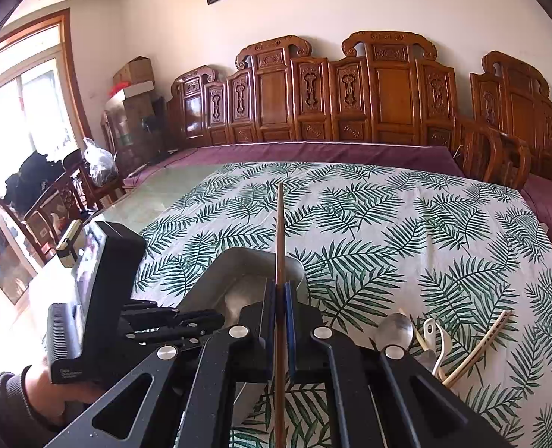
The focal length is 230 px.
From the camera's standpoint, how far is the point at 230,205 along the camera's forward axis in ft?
1.72

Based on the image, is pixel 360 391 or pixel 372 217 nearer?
pixel 360 391

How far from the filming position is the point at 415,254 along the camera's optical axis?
0.992 ft

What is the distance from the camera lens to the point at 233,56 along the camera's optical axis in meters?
1.25

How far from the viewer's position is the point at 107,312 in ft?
0.33

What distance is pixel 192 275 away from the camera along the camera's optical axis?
35.5 cm

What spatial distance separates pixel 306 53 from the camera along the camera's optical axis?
1041 millimetres

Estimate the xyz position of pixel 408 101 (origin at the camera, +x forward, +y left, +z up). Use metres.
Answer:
(0.903, -0.666, 0.631)

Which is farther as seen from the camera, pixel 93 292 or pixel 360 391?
pixel 93 292

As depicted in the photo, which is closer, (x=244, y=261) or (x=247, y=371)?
(x=247, y=371)

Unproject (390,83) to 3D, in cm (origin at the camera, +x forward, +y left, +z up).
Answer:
(91.0, -58.2, 72.7)

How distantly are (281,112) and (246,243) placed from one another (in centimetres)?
111.6

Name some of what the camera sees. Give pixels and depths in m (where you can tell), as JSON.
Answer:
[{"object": "tray", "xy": [214, 284], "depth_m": 0.291}, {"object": "purple cover", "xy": [318, 152], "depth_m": 1.032}, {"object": "brown wooden chopstick", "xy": [280, 233]}]

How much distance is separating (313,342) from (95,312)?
0.392 feet

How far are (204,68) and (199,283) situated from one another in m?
1.69

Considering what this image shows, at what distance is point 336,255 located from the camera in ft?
1.10

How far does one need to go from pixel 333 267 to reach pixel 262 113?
4.156ft

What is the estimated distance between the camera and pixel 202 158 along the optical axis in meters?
1.32
